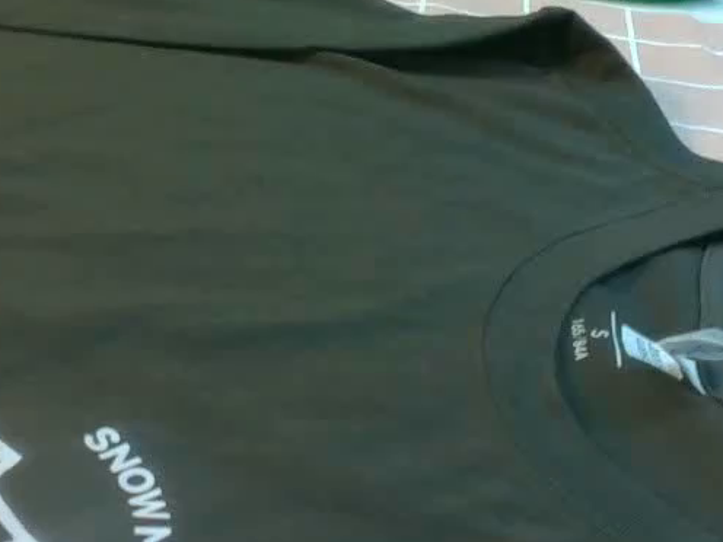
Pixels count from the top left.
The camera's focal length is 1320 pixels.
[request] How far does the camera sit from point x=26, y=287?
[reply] 0.388 m
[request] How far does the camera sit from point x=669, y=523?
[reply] 0.338 m
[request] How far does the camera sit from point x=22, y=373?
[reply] 0.356 m
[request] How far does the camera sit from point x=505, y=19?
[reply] 0.552 m
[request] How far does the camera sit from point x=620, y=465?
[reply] 0.355 m
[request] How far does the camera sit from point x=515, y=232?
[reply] 0.446 m
